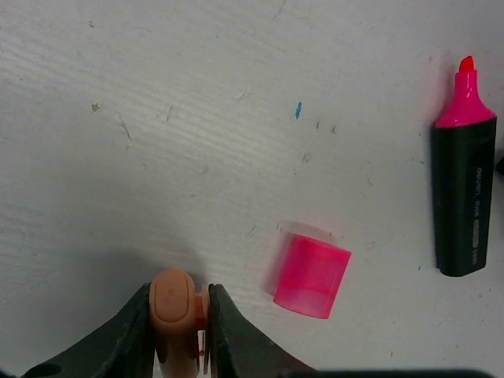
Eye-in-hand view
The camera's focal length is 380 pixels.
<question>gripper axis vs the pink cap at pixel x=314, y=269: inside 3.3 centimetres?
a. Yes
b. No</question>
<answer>b</answer>
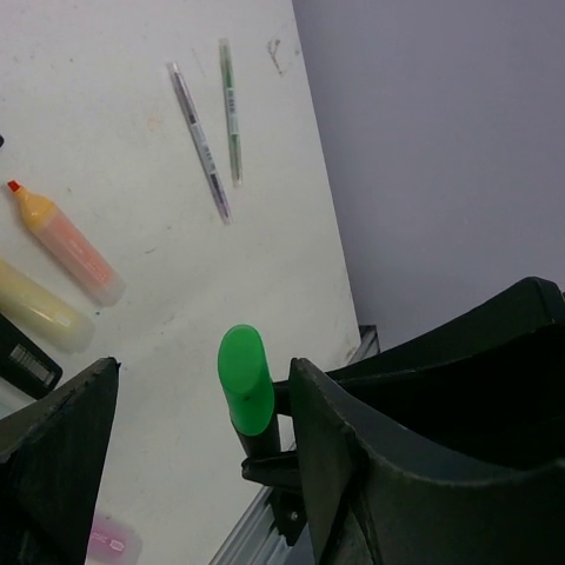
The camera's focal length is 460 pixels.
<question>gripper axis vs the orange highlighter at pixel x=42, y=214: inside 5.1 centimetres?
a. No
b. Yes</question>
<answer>a</answer>
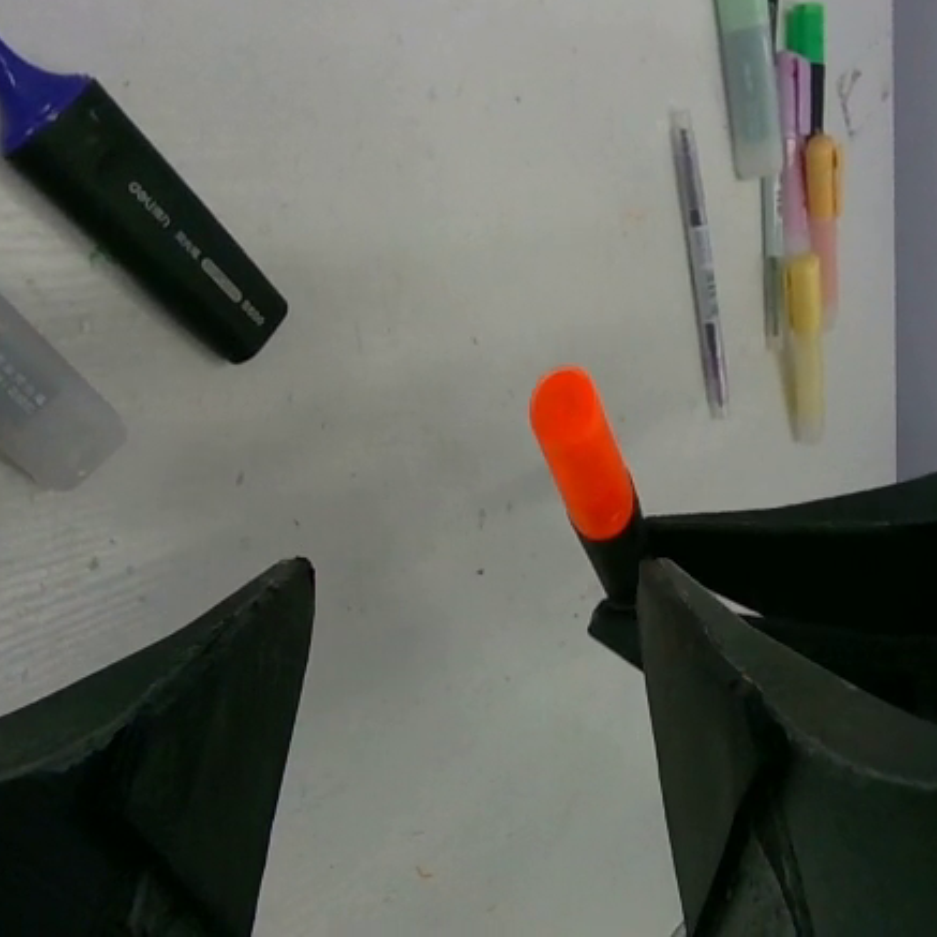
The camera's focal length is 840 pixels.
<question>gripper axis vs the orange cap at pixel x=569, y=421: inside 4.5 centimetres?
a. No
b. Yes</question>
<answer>b</answer>
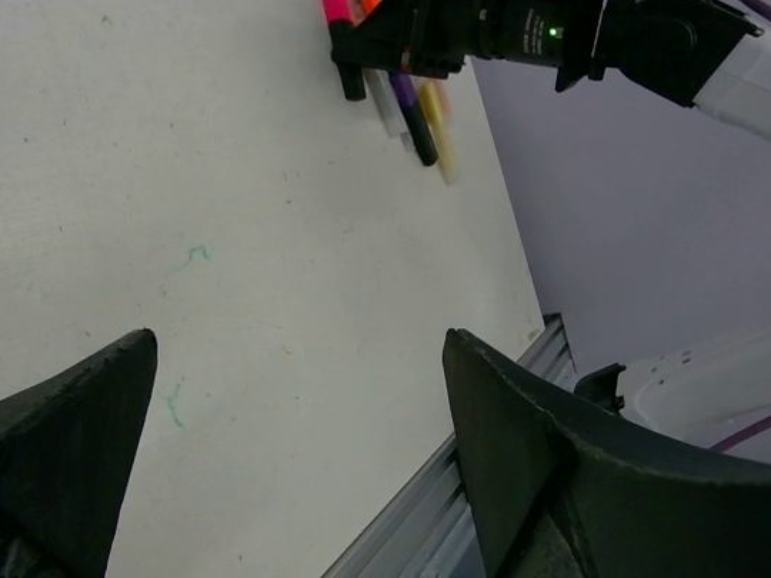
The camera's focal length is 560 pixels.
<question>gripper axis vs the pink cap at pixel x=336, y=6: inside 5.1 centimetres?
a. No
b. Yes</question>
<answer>a</answer>
